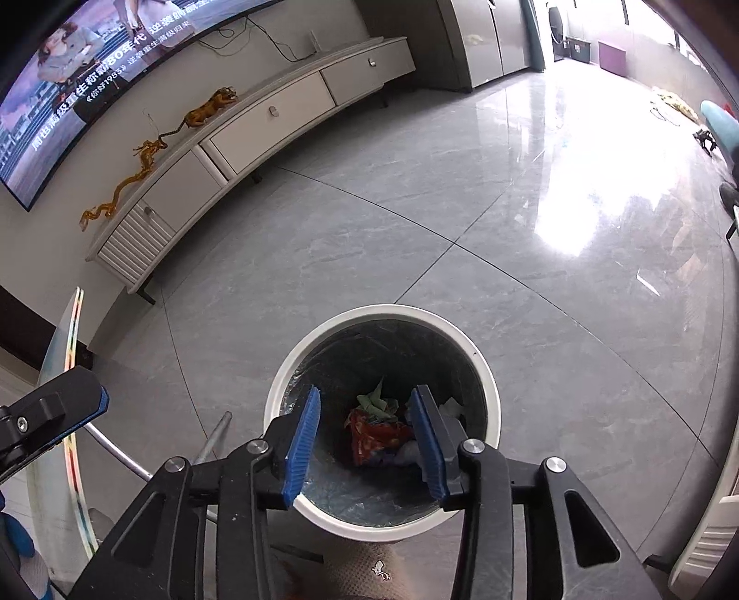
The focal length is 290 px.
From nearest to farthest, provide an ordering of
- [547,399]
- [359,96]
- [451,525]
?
1. [451,525]
2. [547,399]
3. [359,96]

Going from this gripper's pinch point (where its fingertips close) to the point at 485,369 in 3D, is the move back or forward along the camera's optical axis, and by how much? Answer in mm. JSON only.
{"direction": "forward", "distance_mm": 126}

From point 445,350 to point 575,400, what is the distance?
0.35m

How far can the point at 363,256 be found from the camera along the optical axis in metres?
0.73

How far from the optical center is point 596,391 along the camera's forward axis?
404 millimetres

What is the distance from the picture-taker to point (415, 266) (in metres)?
0.67

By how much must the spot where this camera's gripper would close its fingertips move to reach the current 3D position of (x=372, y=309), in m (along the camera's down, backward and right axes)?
(-0.050, -0.199, 0.007)

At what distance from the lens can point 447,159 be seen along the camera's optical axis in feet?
2.73

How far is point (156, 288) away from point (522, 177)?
1.55 meters

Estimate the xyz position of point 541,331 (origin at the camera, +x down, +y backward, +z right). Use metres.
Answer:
(0.022, -0.499, 0.360)

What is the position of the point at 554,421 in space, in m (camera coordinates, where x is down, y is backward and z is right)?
(0.185, -0.415, 0.349)

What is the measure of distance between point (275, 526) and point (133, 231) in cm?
111.1

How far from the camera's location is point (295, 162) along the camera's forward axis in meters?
1.13

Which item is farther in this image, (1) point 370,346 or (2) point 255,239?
(2) point 255,239

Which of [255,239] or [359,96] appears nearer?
[255,239]

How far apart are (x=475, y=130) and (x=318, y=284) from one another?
886 millimetres

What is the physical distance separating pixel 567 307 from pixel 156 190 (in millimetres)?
1343

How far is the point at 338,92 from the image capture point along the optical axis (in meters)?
0.99

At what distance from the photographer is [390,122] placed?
1.08 meters

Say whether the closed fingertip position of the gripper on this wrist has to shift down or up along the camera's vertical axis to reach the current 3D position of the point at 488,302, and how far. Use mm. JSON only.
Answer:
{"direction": "up", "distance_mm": 77}

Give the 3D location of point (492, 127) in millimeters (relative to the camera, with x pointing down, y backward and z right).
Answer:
(-788, -873, 520)

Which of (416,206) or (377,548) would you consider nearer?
(377,548)

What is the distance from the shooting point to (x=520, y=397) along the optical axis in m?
0.46

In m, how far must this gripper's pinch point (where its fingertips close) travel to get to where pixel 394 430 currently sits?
0.32

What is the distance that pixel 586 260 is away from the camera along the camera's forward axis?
527 mm

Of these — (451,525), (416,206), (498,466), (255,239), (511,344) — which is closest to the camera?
(498,466)

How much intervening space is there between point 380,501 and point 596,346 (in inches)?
20.03
